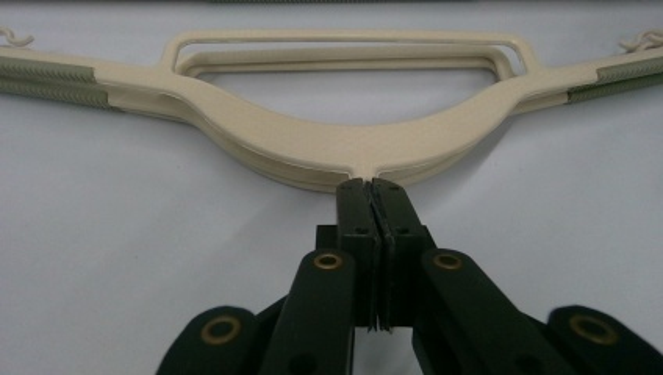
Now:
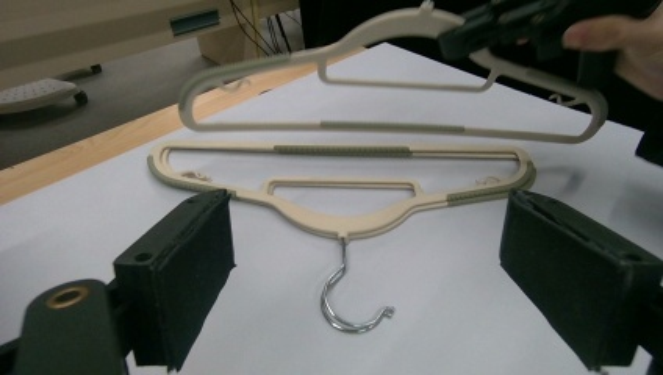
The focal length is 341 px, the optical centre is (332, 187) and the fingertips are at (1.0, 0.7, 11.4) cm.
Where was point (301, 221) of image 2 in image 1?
[258, 143]
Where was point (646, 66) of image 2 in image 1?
out of view
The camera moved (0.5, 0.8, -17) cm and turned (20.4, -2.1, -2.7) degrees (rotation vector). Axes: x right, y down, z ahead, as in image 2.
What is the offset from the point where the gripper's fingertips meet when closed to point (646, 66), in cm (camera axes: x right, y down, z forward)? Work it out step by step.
In image 1: out of view, so can't triangulate
Estimated depth ≈ 24.0 cm
Right of the camera ≈ 22.4 cm
Down from the camera ≈ -8.6 cm
From the fingertips = (right, down, depth) - fingertips = (22.4, -8.6, 24.0) - (1.0, 0.7, 11.4) = (21.4, -9.3, 12.6) cm
Would closing now pinch that exact spot? no
